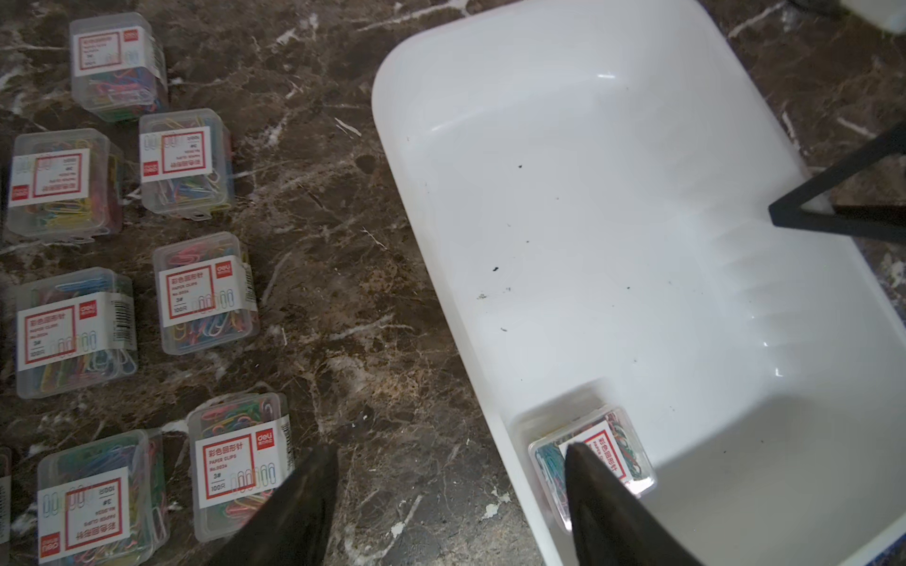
From which side should air be blown at the large shallow white plastic tray @ column 592, row 158 to move it away from the photo's middle, left or right? -> Left.
After a quarter turn to the left, which edge would the large shallow white plastic tray @ column 592, row 158 be closer to, the top or bottom? -> Top.
